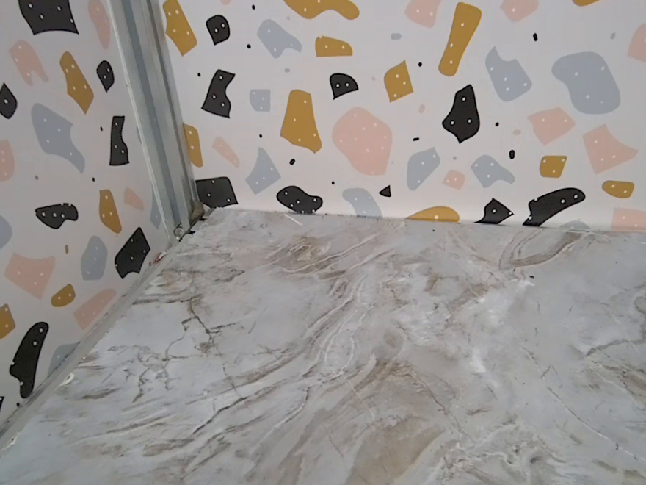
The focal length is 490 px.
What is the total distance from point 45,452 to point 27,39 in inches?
10.98

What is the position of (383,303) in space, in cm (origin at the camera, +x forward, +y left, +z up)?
(36.6, -4.5, -4.5)

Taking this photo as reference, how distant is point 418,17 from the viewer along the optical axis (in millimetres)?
450

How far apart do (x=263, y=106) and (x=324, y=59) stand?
74mm

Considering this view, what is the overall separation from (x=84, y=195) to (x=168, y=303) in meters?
0.129

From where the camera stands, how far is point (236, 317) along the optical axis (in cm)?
36.3

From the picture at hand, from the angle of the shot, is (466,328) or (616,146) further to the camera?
(616,146)

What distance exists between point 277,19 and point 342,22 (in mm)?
59

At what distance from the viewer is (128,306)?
39.2 cm

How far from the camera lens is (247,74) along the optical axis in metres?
0.503

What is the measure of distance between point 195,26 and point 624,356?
1.438 feet

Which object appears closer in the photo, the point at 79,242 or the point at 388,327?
the point at 388,327

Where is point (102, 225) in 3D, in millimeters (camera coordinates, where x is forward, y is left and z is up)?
(460, 203, 11)

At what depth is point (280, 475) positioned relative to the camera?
9.38 inches

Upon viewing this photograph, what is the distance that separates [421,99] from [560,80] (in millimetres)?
114

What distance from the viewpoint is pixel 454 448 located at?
0.247 m

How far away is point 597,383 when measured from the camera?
11.09 inches

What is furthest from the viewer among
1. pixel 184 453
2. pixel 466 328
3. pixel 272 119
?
pixel 272 119

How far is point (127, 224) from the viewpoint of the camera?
49.5 centimetres

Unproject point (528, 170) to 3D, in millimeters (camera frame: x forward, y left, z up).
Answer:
(478, -190, 57)

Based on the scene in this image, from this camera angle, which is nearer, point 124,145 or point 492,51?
point 492,51

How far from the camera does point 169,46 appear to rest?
20.05 inches

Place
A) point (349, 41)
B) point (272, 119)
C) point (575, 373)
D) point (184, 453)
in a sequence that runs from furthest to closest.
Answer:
1. point (272, 119)
2. point (349, 41)
3. point (575, 373)
4. point (184, 453)
